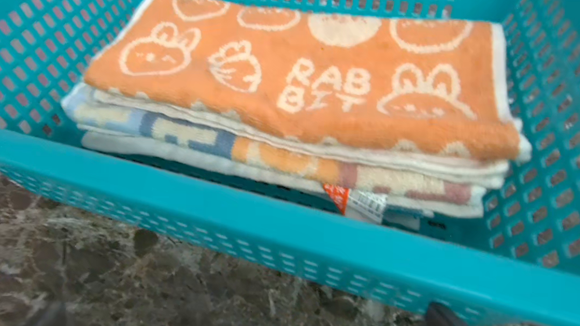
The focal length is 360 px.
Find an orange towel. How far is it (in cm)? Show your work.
Position in the image: (360, 82)
Edge pixels: (102, 52), (505, 94)
Size in pixels = √((505 - 102)² + (94 - 52)²) = 405 px
Actual size ≈ 25.1 cm
Depth = focal length × actual size / size in pixels = 360 × 25.1 / 405 = 22.3 cm
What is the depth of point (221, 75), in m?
0.234
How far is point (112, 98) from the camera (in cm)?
23.7
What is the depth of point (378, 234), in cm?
9.9
